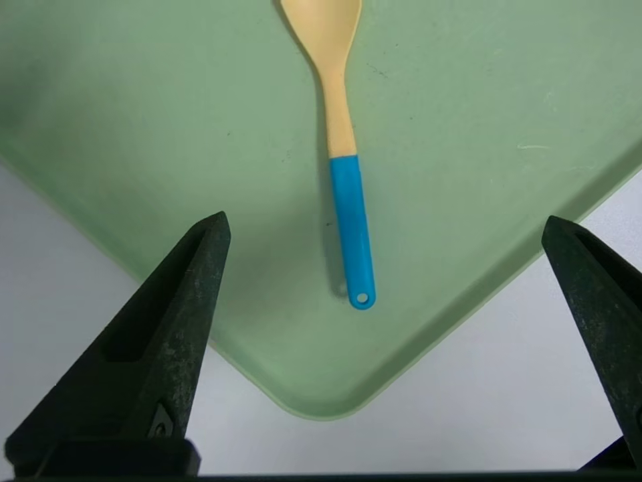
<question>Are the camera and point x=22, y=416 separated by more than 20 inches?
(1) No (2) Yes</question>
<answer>(1) No</answer>
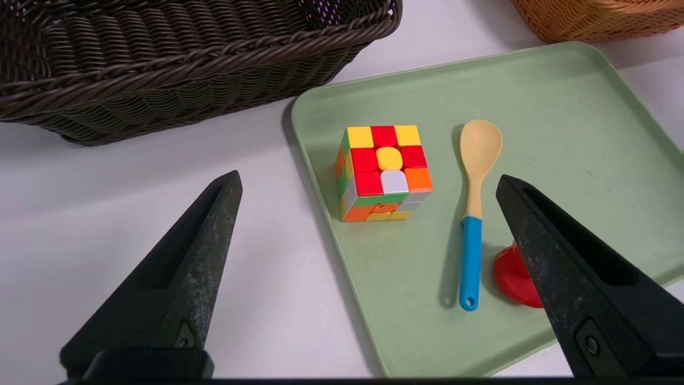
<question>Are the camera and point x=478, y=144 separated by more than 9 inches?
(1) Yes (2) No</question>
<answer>(1) Yes</answer>
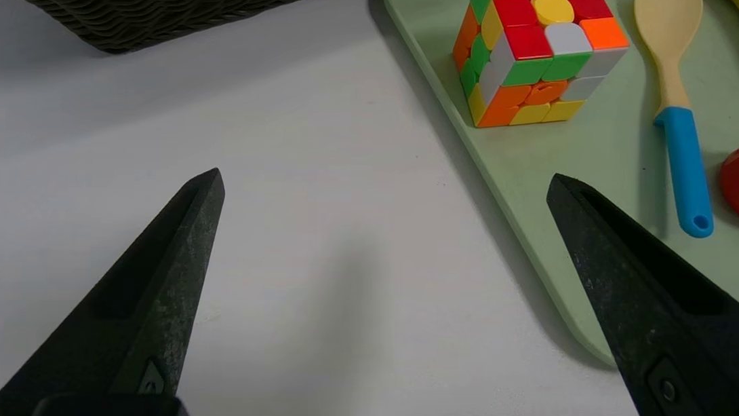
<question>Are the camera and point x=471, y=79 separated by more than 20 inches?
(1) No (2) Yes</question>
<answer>(1) No</answer>
